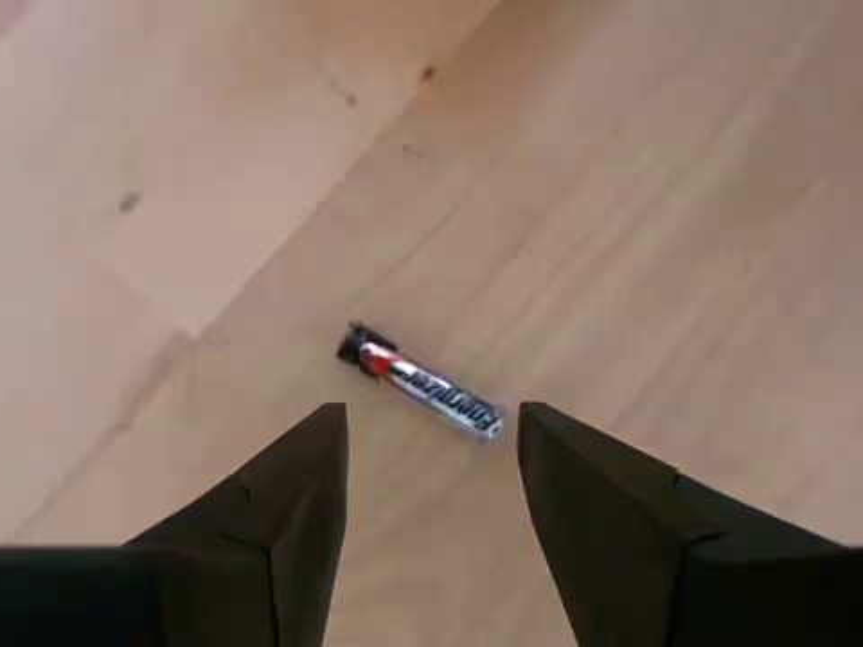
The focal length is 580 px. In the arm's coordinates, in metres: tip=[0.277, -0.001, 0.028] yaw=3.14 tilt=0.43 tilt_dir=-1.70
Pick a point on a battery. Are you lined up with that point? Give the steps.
Battery: at (367, 351)
Spot straight below the gripper: (412, 417)
Gap right in the picture ≈ -0.011 m
Gap up in the picture ≈ 0.017 m
Picture right, in the arm's axes = (cos(yaw), sin(yaw)) = (cos(3.14), sin(3.14)) = (-1.000, 0.002)
Picture up, in the arm's axes = (-sin(yaw), cos(yaw)) = (-0.002, -1.000)
Move = gap right × picture right + gap up × picture up = -0.011 × (-1.000, 0.002) + 0.017 × (-0.002, -1.000) = (0.011, -0.017) m
New position = tip + move = (0.277, -0.001) + (0.011, -0.017) = (0.288, -0.018) m
Distance to move = √(0.011² + (-0.017)²) = 0.02025 m
Lined up (within 0.02 m)? 0.02025 ≥ 0.02, so no
